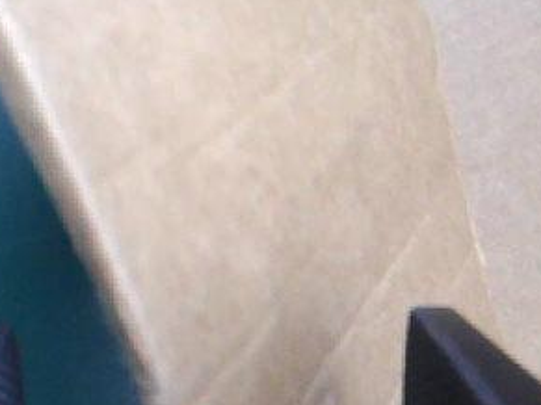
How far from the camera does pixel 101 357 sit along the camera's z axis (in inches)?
8.64

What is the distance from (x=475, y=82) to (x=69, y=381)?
11.7 centimetres

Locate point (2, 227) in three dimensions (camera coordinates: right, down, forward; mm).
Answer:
(-63, 6, 212)

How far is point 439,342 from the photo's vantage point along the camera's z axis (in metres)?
0.106

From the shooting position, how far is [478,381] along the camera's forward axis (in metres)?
0.097

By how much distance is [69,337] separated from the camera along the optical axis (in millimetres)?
218

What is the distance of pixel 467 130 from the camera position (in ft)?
0.695

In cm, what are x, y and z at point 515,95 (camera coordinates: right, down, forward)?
(5.6, -2.5, 21.3)

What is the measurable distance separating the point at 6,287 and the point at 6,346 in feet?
0.359

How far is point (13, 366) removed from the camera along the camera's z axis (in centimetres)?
11.3

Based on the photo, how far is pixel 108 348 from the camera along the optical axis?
0.219 meters

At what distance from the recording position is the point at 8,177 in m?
0.211

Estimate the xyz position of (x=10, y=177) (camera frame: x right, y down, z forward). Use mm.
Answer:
(-61, -6, 211)

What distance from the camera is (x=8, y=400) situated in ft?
0.361
